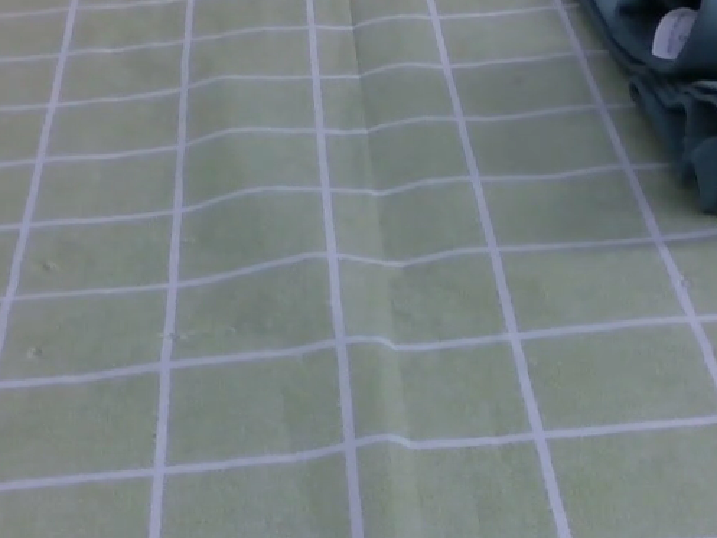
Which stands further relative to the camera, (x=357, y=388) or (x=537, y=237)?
(x=537, y=237)

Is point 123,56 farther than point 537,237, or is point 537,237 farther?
point 123,56

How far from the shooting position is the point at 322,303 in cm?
36.5

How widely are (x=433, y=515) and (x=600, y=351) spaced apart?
7.3 centimetres

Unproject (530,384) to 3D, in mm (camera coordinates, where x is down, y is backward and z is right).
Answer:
(30, -334, 44)

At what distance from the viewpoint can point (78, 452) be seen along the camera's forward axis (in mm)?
326

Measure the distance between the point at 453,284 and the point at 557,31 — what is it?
0.159m

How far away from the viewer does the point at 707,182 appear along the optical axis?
381 millimetres

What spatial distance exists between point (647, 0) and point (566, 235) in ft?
0.327

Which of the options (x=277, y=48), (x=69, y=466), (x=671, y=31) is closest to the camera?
(x=69, y=466)

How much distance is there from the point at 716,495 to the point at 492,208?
13.2 centimetres

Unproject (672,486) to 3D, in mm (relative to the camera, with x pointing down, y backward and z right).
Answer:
(51, -301, 73)

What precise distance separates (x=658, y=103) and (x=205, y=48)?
0.179 m

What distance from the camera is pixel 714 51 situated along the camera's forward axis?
39.6 cm

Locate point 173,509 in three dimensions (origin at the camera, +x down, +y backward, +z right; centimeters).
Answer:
(5.8, -30.7, -4.4)

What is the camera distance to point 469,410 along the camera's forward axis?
328 mm

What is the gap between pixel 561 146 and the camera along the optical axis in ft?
1.404

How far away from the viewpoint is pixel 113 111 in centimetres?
47.2

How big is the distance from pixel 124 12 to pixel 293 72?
9.7cm

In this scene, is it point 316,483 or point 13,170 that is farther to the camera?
point 13,170

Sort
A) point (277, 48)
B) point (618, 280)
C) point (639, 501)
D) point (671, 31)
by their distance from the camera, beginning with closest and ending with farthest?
point (639, 501), point (618, 280), point (671, 31), point (277, 48)

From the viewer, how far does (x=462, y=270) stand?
0.377m

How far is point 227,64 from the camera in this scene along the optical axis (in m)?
0.491
